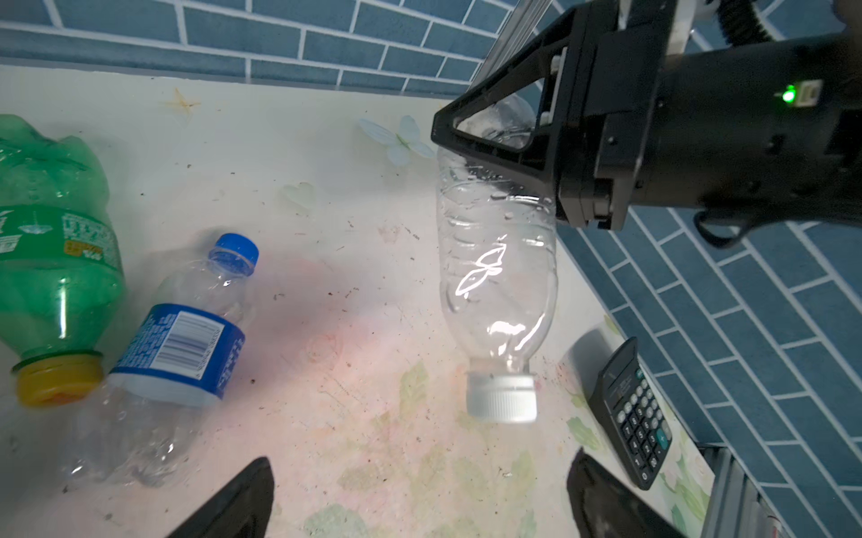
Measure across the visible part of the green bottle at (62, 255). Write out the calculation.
Real size ≈ 15.9 cm
Opposite edges: (62, 139), (62, 403)
Size in pixels = 403 - 139 = 264 px
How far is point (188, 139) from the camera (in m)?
0.290
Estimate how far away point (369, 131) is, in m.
0.414
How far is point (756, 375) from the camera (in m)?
0.436
